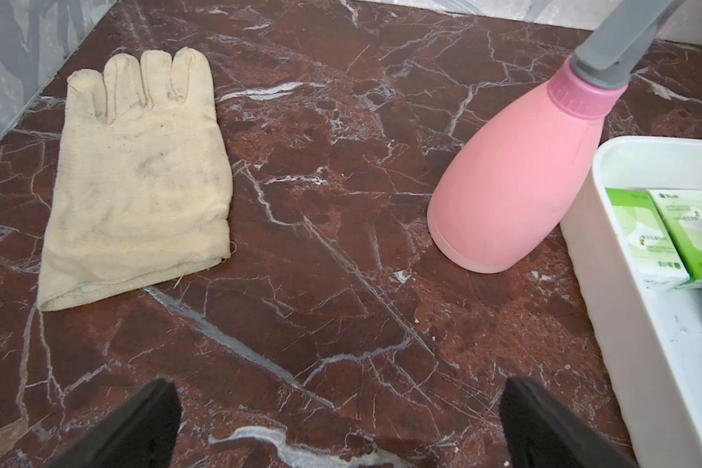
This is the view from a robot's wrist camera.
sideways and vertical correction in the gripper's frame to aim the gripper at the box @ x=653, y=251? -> 23.2 centimeters right, 5.6 centimeters down.
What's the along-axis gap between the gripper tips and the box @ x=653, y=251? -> 14.6 centimeters.
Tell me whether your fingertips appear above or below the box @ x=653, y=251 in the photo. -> Below.
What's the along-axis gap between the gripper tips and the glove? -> 19.8 centimeters.
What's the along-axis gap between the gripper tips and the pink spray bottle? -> 12.3 centimeters.
